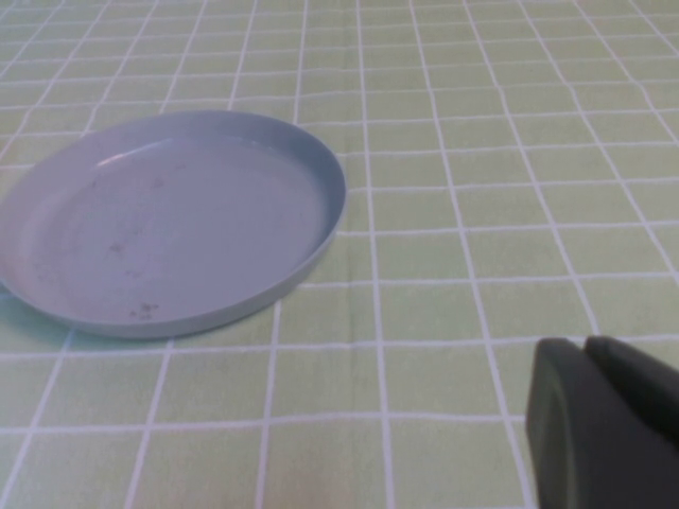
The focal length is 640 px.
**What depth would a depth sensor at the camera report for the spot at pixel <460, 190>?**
39.0 centimeters.

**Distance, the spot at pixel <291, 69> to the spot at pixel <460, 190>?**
20.5 centimeters.

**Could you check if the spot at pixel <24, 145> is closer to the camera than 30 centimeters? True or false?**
False.

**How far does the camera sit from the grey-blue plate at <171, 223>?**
37.2 centimeters.

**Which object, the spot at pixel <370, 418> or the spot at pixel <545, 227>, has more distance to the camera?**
The spot at pixel <545, 227>.

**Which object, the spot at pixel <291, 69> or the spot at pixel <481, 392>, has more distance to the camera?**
The spot at pixel <291, 69>.

